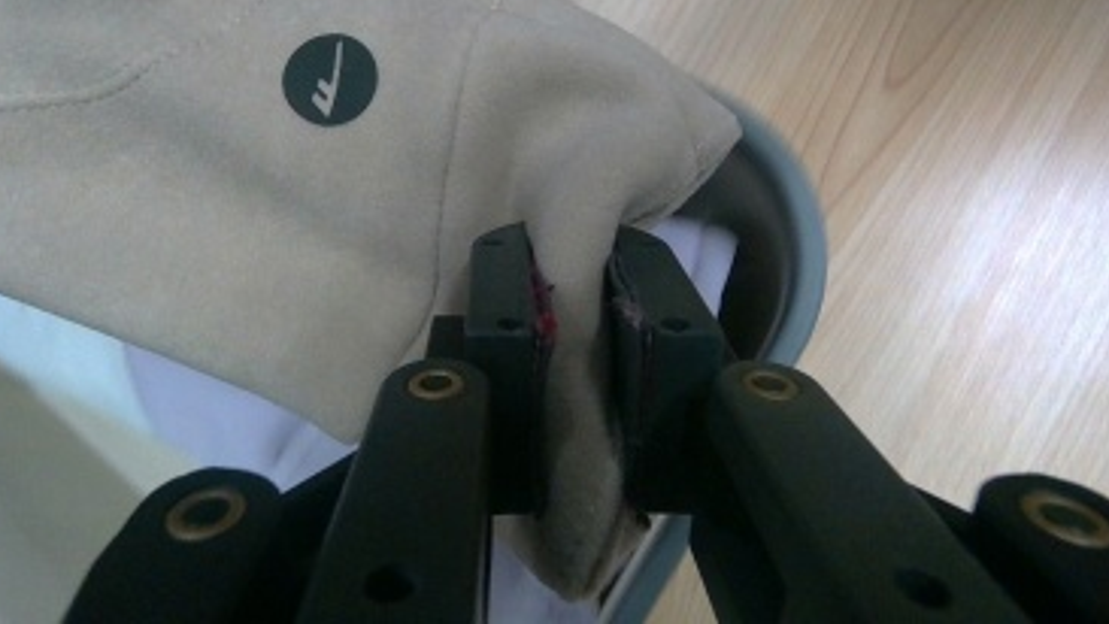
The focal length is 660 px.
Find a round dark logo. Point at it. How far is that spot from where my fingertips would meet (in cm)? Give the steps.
Where the fingertips would meet: at (559, 304), depth: about 11.4 cm
Round dark logo: at (331, 71), depth: about 14.8 cm
Forward = object depth - fingertip depth = 14.8 - 11.4 = 3.4 cm
Right of the fingertips: about -4.8 cm
Down from the fingertips: about -5.0 cm
Distance = sqrt(forward^2 + right^2 + down^2) = sqrt(3.4^2 + (-4.8)^2 + (-5.0)^2) = 7.7 cm
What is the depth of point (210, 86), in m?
0.15
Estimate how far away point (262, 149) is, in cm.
14.3
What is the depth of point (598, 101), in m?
0.13
